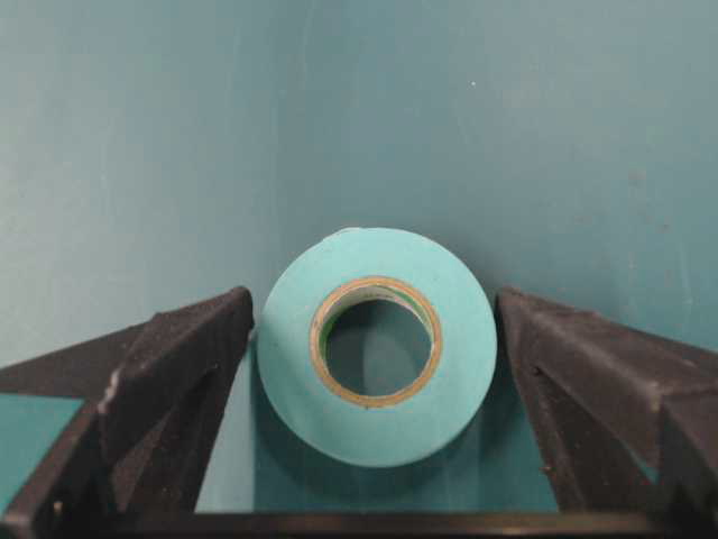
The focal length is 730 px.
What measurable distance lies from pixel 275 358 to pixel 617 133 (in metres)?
0.10

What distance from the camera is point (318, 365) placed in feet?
0.54

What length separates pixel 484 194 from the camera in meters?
0.18

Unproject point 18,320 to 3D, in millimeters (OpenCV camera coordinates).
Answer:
(-85, 10, 185)

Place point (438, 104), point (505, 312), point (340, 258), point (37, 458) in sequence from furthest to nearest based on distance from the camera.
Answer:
1. point (438, 104)
2. point (340, 258)
3. point (505, 312)
4. point (37, 458)

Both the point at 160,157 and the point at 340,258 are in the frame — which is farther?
the point at 160,157

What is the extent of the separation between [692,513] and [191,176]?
5.86 inches

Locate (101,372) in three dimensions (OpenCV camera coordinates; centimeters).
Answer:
(-3.4, 1.3, 9.9)

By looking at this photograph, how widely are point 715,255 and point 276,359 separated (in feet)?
0.35

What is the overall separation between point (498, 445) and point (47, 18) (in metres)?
0.17

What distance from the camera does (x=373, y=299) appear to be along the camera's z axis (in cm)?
17.8

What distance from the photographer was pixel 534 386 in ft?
0.44

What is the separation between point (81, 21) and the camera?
212 mm

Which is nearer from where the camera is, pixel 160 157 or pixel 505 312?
pixel 505 312

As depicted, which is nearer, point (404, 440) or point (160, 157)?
point (404, 440)

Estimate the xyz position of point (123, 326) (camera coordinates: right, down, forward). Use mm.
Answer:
(-57, 11, 182)

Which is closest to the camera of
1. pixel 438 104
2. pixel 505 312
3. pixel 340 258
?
pixel 505 312

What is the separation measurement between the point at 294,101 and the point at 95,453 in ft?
0.43

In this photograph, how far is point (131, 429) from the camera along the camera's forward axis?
96 millimetres

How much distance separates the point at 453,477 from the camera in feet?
0.54

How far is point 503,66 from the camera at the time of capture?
7.69 inches

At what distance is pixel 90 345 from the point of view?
111 mm

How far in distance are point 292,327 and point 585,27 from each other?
114 millimetres
